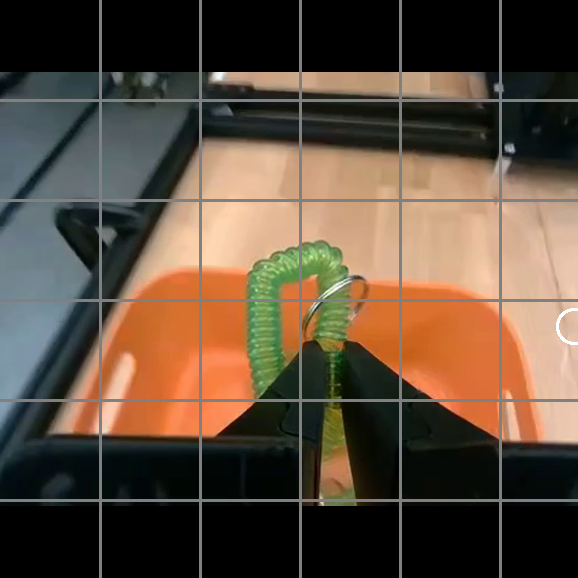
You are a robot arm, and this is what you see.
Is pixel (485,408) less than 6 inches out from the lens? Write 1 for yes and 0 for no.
0
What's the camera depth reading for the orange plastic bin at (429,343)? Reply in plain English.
Maybe 9.4 inches.
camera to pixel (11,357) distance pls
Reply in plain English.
Roughly 49.1 inches.
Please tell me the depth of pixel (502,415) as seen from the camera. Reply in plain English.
7.5 inches, roughly.
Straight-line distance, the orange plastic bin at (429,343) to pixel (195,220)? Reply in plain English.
Looks like 9.2 inches.
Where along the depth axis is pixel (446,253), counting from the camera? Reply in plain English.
Roughly 12.8 inches from the viewpoint.
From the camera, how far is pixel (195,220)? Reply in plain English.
It's 14.2 inches away.
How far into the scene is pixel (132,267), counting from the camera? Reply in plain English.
13.0 inches or so.
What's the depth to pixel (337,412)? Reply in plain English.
That's 3.7 inches.
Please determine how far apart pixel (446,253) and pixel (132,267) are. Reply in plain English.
Around 10.4 inches.
